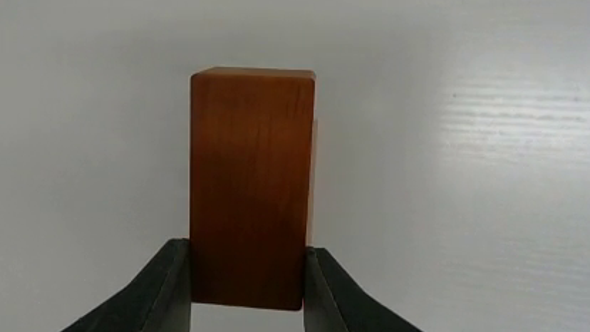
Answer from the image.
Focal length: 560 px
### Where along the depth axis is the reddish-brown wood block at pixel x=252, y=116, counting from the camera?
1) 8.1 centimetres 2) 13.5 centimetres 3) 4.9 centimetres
2

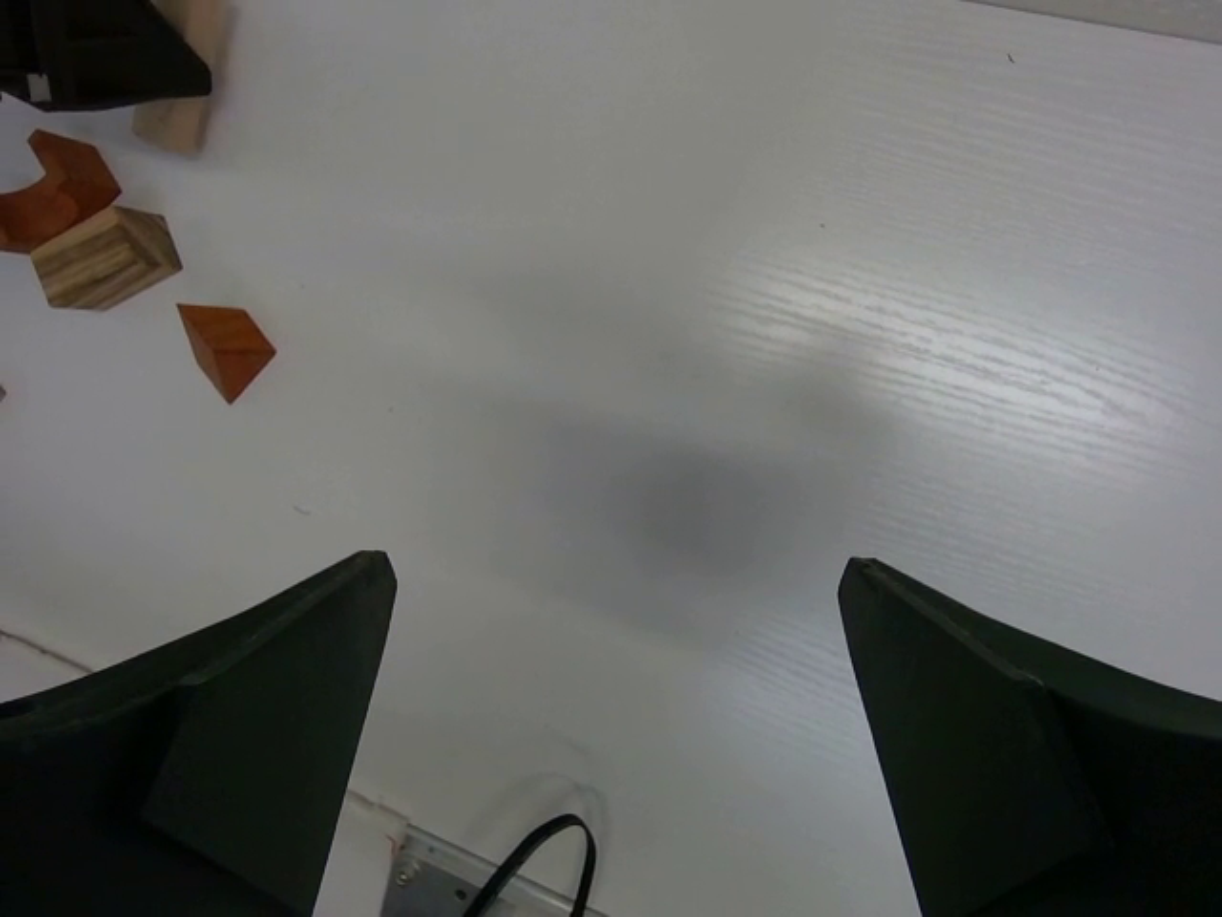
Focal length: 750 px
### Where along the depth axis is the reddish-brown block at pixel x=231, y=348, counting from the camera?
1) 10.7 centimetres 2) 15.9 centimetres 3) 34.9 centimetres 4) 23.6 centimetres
3

